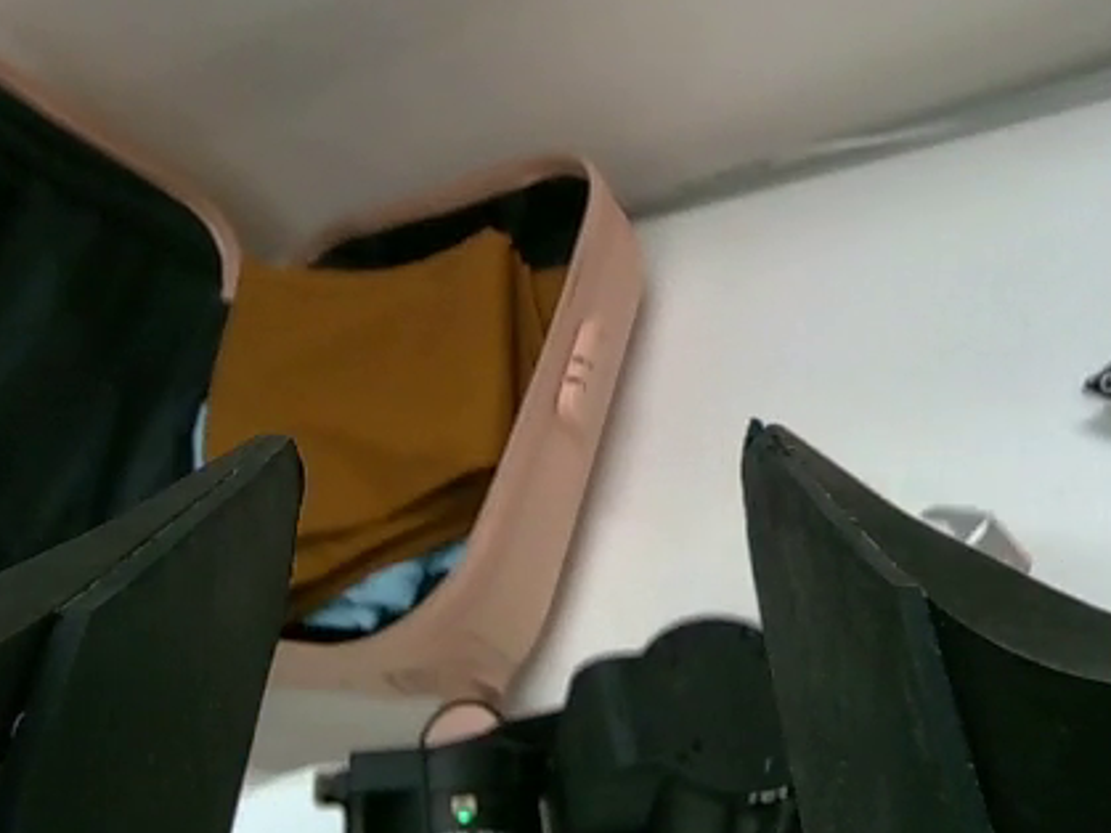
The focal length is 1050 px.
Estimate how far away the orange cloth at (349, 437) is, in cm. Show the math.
Physical size ≈ 27.1 cm
Endpoints: (291, 612), (406, 267)
Size in the image = sqrt((406 - 291)^2 + (612 - 267)^2) = 364 px
Distance from the camera = focal length * physical size / size in the image = 1050 * 27.1 / 364 = 78.2 cm
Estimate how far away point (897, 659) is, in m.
0.08
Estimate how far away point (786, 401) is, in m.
0.67
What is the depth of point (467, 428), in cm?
68.4
